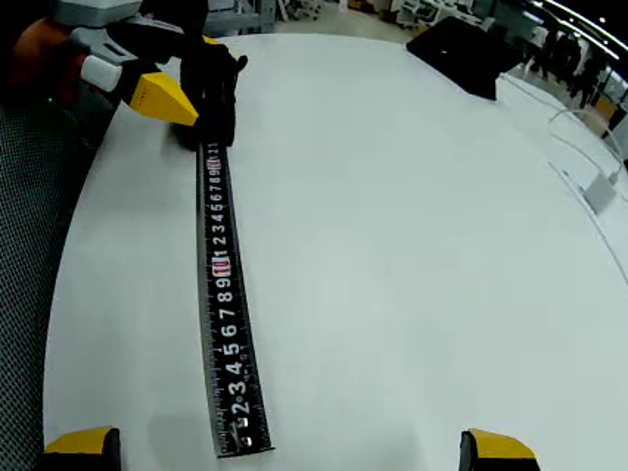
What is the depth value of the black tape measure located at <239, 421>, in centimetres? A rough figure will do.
13 centimetres
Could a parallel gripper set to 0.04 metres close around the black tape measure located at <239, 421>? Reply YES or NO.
YES
